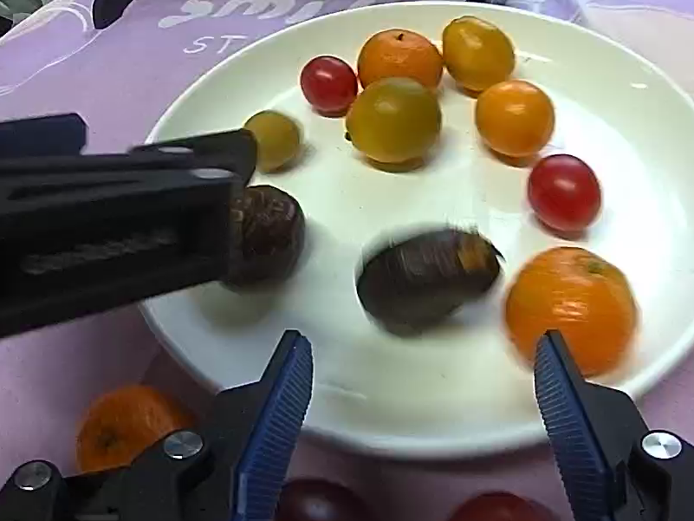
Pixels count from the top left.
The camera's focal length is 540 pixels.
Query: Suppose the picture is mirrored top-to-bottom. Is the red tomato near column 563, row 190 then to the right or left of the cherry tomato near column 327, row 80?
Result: right
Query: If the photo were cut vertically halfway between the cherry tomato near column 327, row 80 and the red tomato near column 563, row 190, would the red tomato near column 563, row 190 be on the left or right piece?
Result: right
